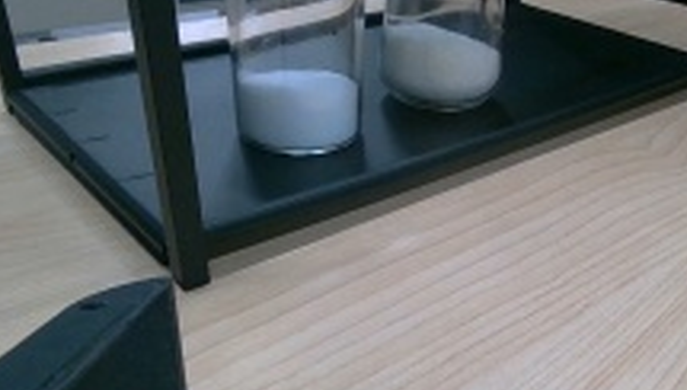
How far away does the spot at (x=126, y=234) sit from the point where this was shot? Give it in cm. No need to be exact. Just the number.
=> 31
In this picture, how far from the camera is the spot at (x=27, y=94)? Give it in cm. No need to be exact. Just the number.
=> 41
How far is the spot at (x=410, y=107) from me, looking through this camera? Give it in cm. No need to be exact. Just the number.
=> 41
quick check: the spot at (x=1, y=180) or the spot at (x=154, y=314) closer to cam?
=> spot at (x=154, y=314)
